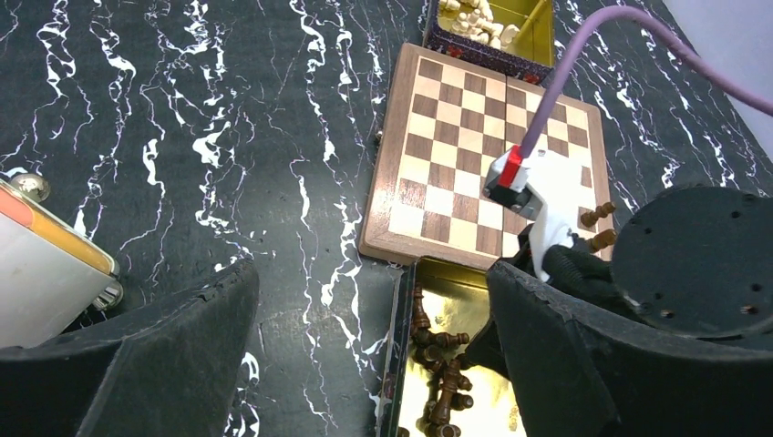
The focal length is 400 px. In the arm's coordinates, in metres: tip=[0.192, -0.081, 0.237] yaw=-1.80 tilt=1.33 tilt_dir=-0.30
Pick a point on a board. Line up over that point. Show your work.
Board: at (459, 108)
Going straight down, the gripper lands at: (311, 349)
Offset right in the picture ≈ 0.155 m
Offset up in the picture ≈ 0.279 m
Picture right, in the arm's axes = (cos(yaw), sin(yaw)) = (cos(-1.80), sin(-1.80)) = (-0.227, -0.974)
Picture up, in the arm's axes = (-sin(yaw), cos(yaw)) = (0.974, -0.227)
Move = offset right * picture right + offset up * picture up = 0.155 * (-0.227, -0.974) + 0.279 * (0.974, -0.227) = (0.237, -0.214) m
New position = tip + move = (0.192, -0.081) + (0.237, -0.214) = (0.429, -0.295) m
Distance to move = sqrt(0.237^2 + (-0.214)^2) = 0.319 m
Lined up to begin with (within 0.02 m)? 0.319 >= 0.02, so no
